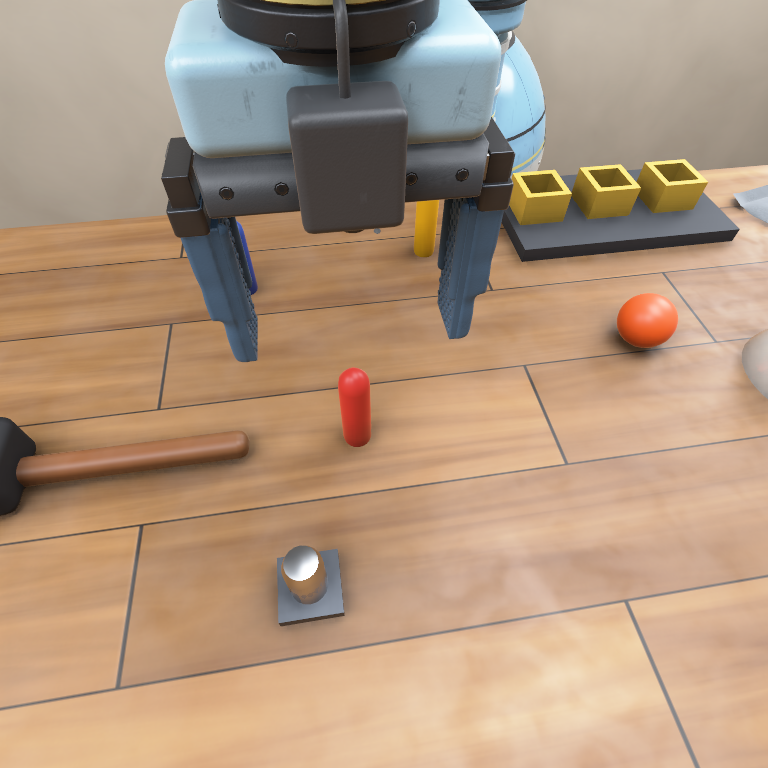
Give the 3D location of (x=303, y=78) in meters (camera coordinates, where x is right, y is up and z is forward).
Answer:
(-0.022, 0.085, 0.137)

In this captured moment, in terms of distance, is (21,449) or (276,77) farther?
(21,449)

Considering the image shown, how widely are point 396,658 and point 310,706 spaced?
0.05 metres

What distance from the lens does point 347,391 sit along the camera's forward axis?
29.9 centimetres

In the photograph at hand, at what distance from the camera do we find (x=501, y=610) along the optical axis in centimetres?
28.4

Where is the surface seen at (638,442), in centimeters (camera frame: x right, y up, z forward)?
(18.1, -4.2, 35.3)

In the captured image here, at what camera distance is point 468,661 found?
26.8 centimetres

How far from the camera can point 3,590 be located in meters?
0.29

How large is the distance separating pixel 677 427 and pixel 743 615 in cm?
12.8

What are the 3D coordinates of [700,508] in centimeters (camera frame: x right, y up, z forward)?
(20.6, -8.1, 32.2)

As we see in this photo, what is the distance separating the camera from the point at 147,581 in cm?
29.3

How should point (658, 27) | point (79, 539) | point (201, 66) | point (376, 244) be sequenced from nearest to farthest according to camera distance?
point (201, 66), point (79, 539), point (376, 244), point (658, 27)

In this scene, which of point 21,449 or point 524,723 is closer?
point 524,723

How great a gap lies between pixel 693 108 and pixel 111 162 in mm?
1882

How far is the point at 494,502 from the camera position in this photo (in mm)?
324

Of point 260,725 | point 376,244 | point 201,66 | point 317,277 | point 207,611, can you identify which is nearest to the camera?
point 201,66

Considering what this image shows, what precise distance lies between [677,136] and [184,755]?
213.3 cm

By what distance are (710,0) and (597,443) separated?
5.682 ft

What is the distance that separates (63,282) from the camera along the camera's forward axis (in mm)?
454

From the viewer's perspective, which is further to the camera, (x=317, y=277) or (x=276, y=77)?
(x=317, y=277)

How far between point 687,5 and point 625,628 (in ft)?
5.94

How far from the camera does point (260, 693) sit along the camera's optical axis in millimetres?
258

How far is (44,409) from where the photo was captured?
1.207 feet
